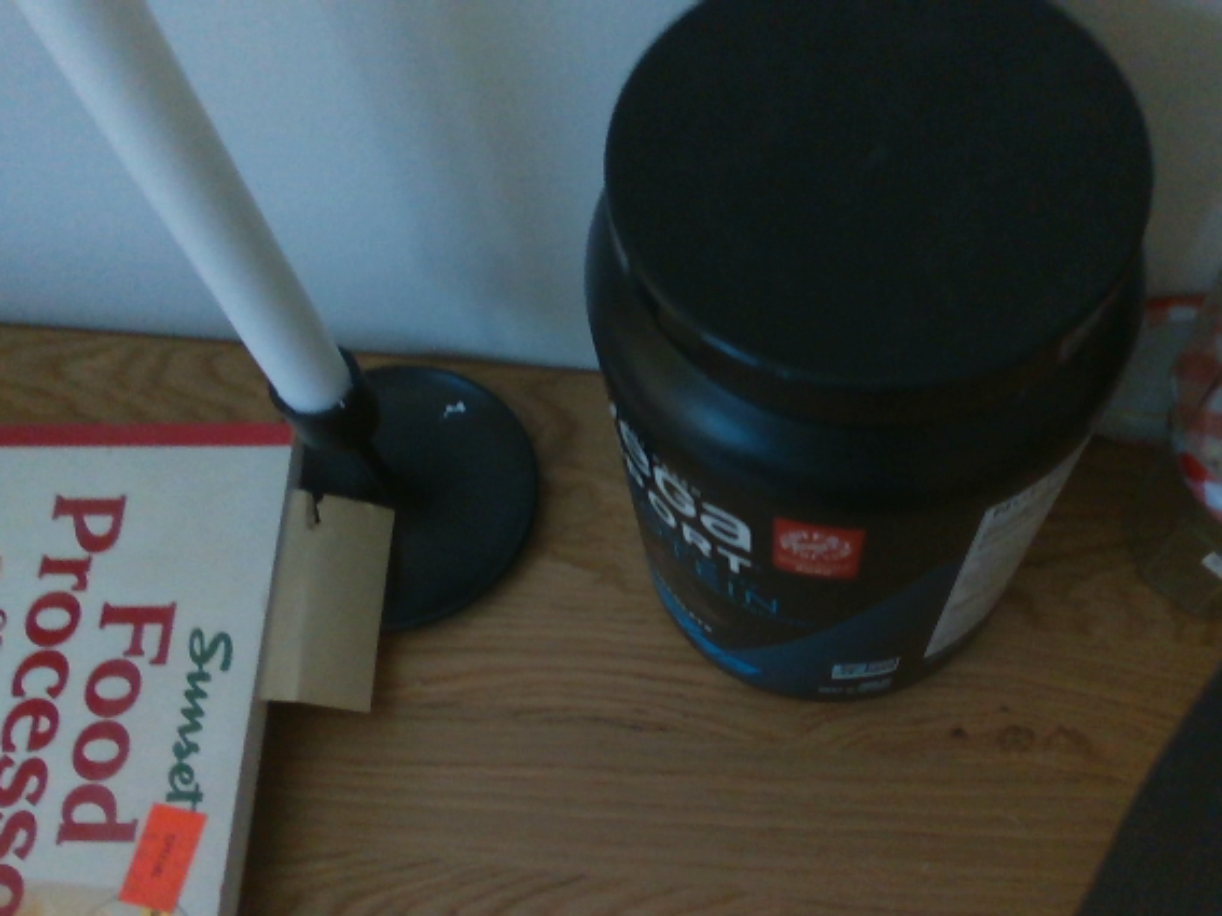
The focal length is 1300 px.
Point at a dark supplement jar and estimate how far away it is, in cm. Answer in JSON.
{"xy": [873, 348], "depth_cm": 23.0}
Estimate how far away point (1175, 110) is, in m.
0.35
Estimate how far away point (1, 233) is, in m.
0.47
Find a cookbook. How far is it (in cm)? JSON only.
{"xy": [119, 736], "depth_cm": 43.0}
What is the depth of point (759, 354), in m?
0.23
